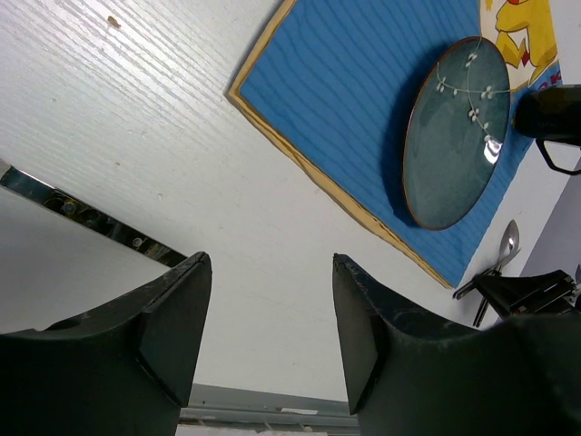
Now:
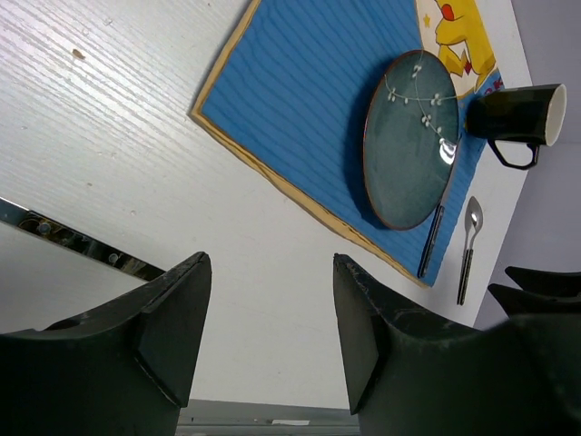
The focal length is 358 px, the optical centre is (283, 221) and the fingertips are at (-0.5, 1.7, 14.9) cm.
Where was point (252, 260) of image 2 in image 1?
[277, 251]
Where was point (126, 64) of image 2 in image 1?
[163, 35]
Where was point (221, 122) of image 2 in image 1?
[259, 104]
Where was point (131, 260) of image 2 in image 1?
[155, 245]
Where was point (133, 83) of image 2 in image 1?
[170, 57]
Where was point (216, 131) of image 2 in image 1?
[252, 114]
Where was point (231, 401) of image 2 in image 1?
[242, 389]
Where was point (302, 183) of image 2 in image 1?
[337, 174]
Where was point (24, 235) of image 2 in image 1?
[49, 214]
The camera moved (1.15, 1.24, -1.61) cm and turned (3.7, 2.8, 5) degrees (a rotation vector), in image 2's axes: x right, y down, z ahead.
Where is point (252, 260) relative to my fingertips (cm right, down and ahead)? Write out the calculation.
Same point in image 1: (277, 251)
Lens distortion: small
Without the rotation = (277, 251) rotated by (-3.7, -2.8, -5) degrees = (263, 276)
Parallax in y = 276 − 260 = 16 px
Pixels from centre = 276 − 221 = 55 px
Depth = (focal length × move down − pixels from centre × move ahead) / parallax = (358 × 1.24 − 55 × (-1.61)) / 16 = (443.92 − (-88.55)) / 16 = 532.47 / 16 = 33.3 cm
Right of the camera = (x − centre x) × depth / focal length = (252 − 283) × 33.3 / 358 = -2.9 cm
Down from the camera = (y − centre y) × depth / focal length = (260 − 221) × 33.3 / 358 = 3.6 cm
From the fingertips = (right, down, depth) − fingertips = (-2.9, 3.6, 33.3) − (-0.5, 1.7, 14.9) = (-2.4, 1.9, 18.4) cm
Would closing now pinch that exact spot? no
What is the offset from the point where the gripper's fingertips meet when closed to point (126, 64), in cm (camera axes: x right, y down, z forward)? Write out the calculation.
Same point in image 1: (163, 35)
Lens distortion: small
Without the rotation = (163, 35) rotated by (-3.7, -2.8, -5) degrees = (132, 72)
Parallax in y = 72 − 64 = 8 px, too small to triangulate
Depth by eye ≈ 23.3 cm
Right of the camera ≈ -10.4 cm
Down from the camera ≈ -10.4 cm
From the fingertips = (right, down, depth) − fingertips = (-10.4, -10.4, 23.3) − (-0.5, 1.7, 14.9) = (-9.9, -12.1, 8.4) cm
Would closing now pinch that exact spot? no
